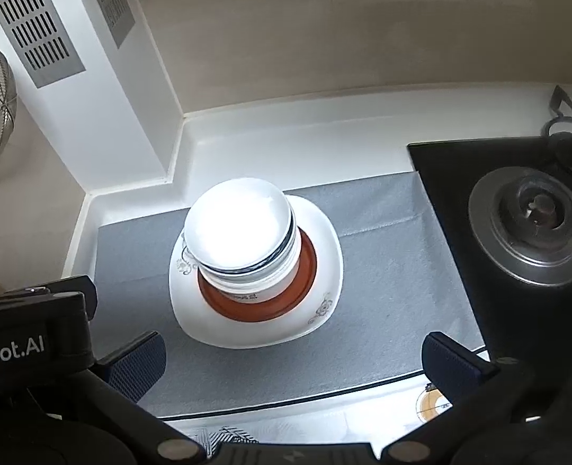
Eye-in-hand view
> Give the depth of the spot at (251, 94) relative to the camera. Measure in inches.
24.4in
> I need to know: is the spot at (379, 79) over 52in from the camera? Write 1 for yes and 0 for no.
0
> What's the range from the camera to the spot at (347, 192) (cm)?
55.7cm
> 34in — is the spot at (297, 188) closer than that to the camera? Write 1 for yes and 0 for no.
1
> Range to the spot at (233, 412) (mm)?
411mm
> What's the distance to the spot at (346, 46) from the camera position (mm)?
550mm
